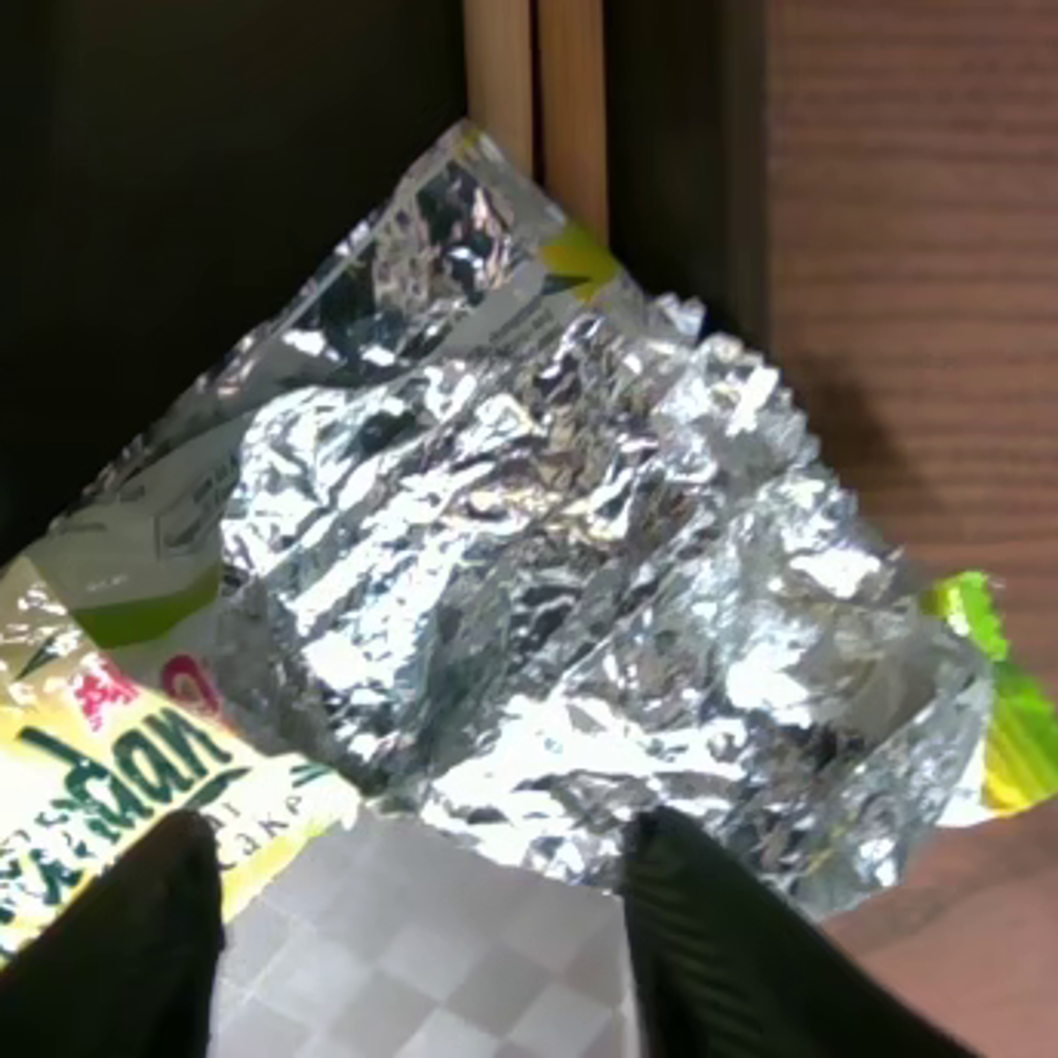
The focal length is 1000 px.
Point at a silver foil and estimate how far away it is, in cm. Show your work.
Position in the image: (576, 625)
Edges: (278, 320), (859, 900)
Apparent size = √((859 − 278)² + (900 − 320)²) = 821 px
True size ≈ 9.2 cm
Depth = focal length × true size ÷ apparent size = 1000 × 9.2 ÷ 821 = 11.2 cm
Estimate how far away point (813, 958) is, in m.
0.067
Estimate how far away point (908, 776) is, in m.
0.108
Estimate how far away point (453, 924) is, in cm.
14.4
